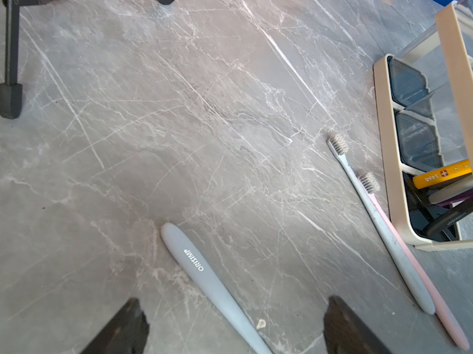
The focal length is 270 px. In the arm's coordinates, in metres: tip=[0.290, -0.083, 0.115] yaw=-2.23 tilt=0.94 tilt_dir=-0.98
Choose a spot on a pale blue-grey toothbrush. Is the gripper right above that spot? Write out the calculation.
Pale blue-grey toothbrush: at (206, 277)
Spot straight below the gripper: (177, 297)
Gap right in the picture ~ 0.020 m
Gap up in the picture ~ 0.012 m
Picture right, in the arm's axes = (cos(yaw), sin(yaw)) = (cos(-2.23), sin(-2.23)) = (-0.612, -0.790)
Picture up, in the arm's axes = (-sin(yaw), cos(yaw)) = (0.790, -0.612)
Move = gap right * picture right + gap up * picture up = 0.020 * (-0.612, -0.790) + 0.012 * (0.790, -0.612) = (-0.003, -0.023) m
New position = tip + move = (0.290, -0.083) + (-0.003, -0.023) = (0.287, -0.106) m
Length of the move = sqrt((-0.003)**2 + (-0.023)**2) = 0.023 m
Lined up (within 0.02 m)? 0.023 >= 0.02, so no
